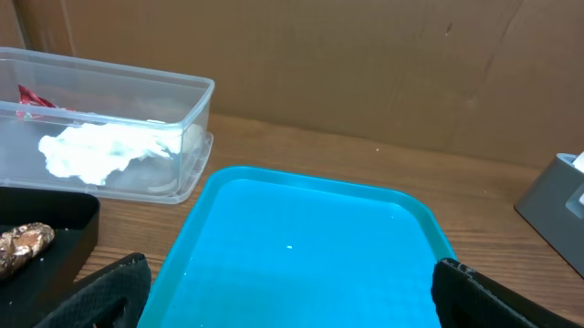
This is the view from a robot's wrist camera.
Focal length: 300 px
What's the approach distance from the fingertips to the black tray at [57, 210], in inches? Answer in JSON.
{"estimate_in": 6}
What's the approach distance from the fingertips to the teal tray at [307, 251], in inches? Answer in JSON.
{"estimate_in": 7}
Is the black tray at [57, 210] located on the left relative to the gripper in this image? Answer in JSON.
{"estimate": true}
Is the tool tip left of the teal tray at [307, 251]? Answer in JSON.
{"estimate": true}
